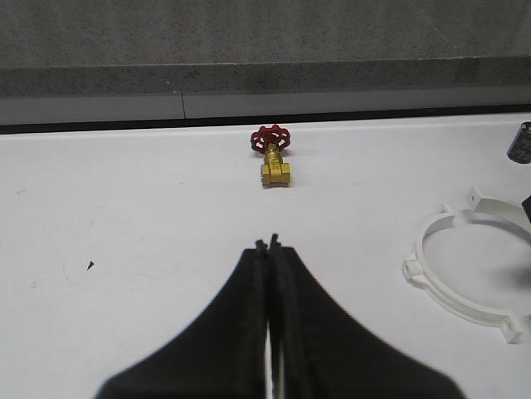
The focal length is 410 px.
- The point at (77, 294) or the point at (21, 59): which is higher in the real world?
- The point at (21, 59).
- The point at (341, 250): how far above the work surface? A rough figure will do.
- 0 mm.
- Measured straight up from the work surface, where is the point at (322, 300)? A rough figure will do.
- 259 mm.
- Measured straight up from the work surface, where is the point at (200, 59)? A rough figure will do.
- 98 mm.
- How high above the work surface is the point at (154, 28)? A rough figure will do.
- 97 mm.
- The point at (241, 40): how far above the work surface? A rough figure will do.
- 97 mm.
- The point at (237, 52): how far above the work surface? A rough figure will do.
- 97 mm.
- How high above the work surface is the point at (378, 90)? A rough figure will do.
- 48 mm.
